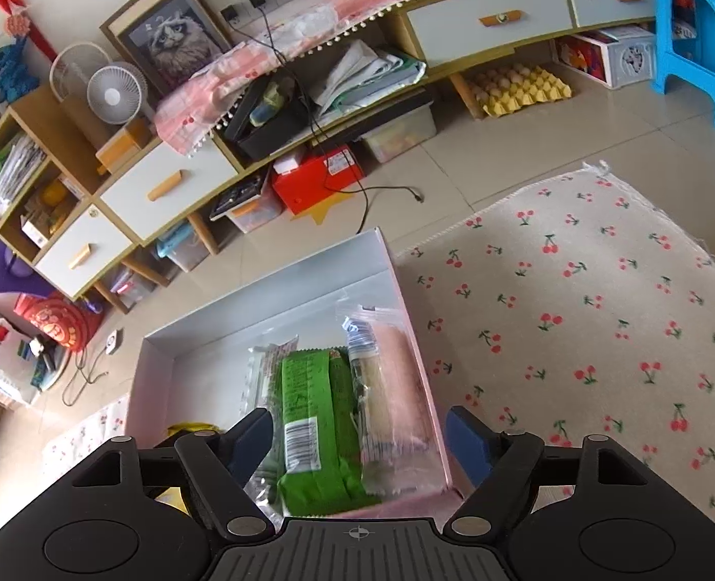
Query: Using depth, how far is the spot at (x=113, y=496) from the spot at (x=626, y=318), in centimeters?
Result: Best guess: 26 centimeters.
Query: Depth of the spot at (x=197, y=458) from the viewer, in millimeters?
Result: About 76 millimeters from the camera.
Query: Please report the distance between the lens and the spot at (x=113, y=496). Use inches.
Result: The spot at (x=113, y=496) sits about 2 inches away.
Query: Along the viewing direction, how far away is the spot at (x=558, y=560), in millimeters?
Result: Somewhere near 41 millimeters.
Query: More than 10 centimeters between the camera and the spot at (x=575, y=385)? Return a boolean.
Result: True
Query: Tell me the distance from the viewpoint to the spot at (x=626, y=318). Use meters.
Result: The depth is 0.20 meters.
